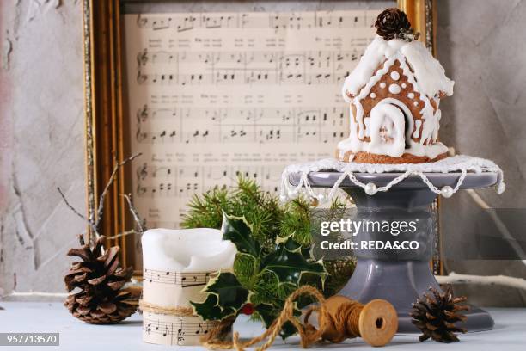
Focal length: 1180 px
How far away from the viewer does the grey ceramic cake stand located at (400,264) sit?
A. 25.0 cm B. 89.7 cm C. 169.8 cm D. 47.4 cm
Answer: B.
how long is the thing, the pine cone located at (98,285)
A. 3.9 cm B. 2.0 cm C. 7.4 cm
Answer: C.
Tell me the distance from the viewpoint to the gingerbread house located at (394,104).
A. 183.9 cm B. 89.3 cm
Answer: B.
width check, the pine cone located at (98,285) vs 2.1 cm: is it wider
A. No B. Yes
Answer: B.
